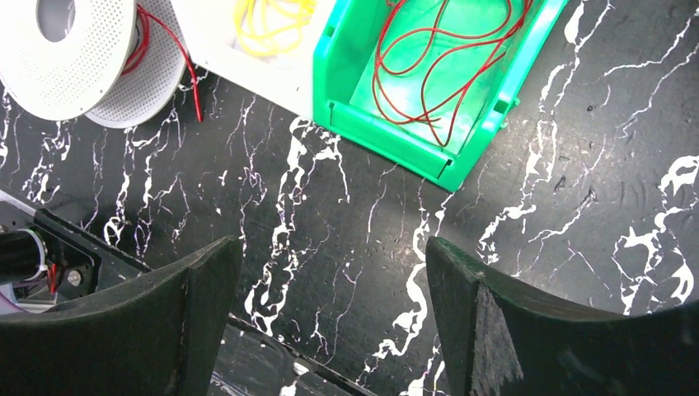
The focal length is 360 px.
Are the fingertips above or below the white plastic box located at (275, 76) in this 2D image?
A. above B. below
B
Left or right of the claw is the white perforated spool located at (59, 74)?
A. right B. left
B
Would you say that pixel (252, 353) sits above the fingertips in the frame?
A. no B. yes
A
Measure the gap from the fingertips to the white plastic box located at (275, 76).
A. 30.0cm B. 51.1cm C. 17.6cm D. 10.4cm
C
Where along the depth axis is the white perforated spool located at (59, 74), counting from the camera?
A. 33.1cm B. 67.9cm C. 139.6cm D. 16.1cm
A
